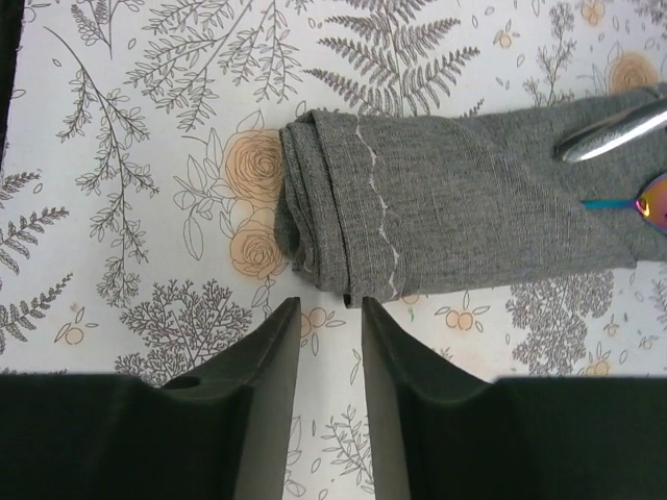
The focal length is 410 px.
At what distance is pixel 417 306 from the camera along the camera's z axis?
21.8 centimetres

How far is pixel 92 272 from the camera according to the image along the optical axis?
18.5cm

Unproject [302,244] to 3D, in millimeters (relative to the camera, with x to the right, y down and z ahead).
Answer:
(-14, -5, 187)

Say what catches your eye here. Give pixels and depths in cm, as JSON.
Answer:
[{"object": "flowered worktop", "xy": [136, 156], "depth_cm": 19.0}]

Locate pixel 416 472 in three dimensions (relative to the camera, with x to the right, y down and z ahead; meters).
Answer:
(0.012, 0.032, 0.059)

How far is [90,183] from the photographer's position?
0.185 m

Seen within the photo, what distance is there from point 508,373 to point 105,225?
22.2cm

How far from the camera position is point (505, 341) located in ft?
0.753

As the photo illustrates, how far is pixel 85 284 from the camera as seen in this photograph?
184mm

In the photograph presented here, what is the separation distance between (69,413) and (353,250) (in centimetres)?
14.7

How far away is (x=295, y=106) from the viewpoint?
0.680 ft

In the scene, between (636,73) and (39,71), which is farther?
(636,73)

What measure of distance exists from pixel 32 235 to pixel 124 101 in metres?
0.073

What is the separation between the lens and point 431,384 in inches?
2.87

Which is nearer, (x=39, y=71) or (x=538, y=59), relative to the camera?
(x=39, y=71)

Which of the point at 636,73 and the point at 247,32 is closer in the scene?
the point at 247,32

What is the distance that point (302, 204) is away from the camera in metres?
0.179
